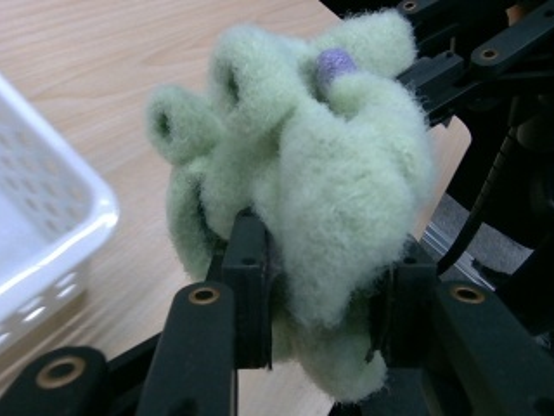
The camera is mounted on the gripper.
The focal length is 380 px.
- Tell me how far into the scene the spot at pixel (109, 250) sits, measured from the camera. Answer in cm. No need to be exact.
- ~21 cm
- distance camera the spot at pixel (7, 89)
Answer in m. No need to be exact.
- ~0.14 m
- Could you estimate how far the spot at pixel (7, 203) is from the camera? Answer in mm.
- ~197 mm
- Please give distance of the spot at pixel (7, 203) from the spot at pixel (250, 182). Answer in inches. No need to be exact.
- ~7 in
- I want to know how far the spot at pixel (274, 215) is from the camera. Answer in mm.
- ~85 mm
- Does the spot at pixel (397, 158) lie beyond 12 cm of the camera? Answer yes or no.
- no
